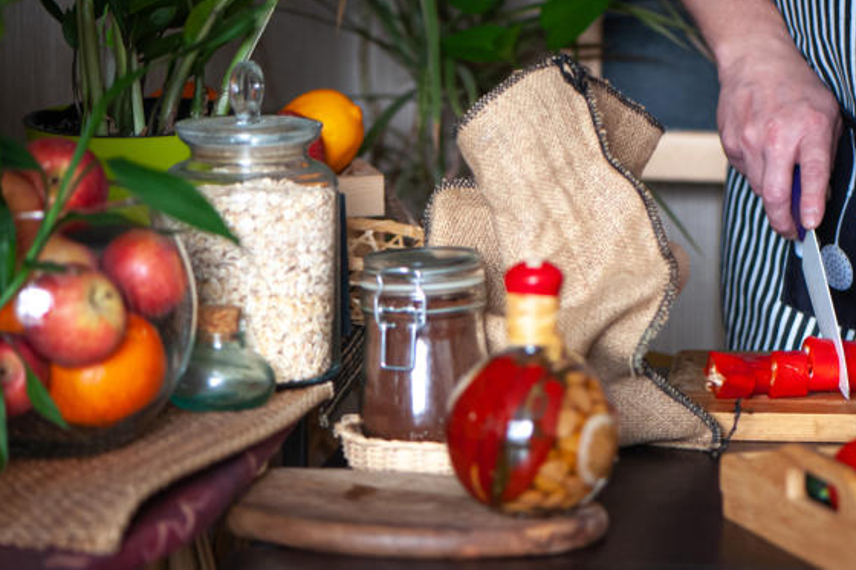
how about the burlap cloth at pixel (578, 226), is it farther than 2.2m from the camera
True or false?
false
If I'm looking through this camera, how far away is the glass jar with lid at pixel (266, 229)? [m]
about 1.39m
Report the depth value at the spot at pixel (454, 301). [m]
about 1.39m
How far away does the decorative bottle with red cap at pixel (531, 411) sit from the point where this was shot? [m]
about 1.20m
